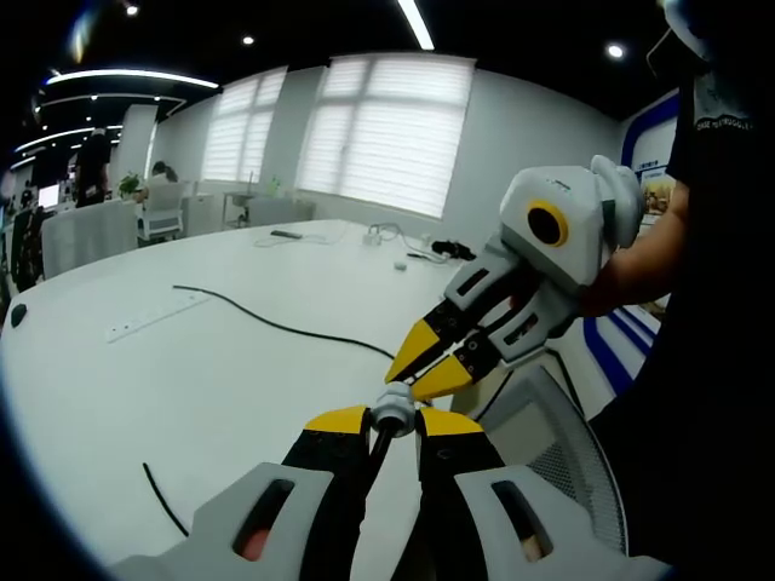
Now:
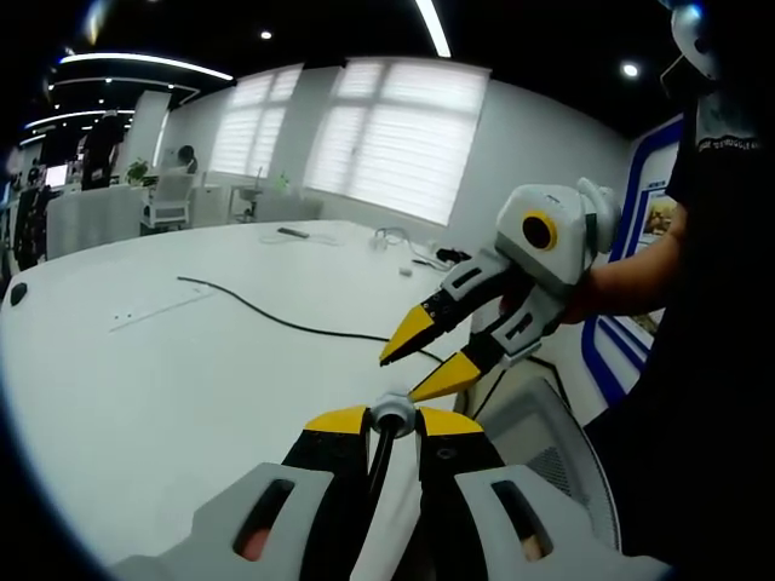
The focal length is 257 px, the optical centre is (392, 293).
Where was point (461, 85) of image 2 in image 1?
[447, 76]
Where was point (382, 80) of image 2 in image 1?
[367, 77]
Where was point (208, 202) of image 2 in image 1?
[201, 210]
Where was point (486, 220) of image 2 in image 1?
[480, 211]
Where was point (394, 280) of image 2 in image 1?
[389, 275]
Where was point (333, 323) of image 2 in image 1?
[328, 322]
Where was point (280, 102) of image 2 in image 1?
[266, 106]
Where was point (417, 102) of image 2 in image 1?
[403, 96]
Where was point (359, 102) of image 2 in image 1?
[345, 100]
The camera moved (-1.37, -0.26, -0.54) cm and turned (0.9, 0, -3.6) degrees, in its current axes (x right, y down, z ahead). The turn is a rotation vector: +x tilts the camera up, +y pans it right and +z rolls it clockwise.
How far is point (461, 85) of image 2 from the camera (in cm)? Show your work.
Match in image 1: (447, 76)
Lens distortion: too large to triangulate
Estimated depth ≈ 190.6 cm
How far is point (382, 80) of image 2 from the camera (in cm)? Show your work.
Match in image 1: (367, 77)
Lens distortion: too large to triangulate
Estimated depth ≈ 215.9 cm
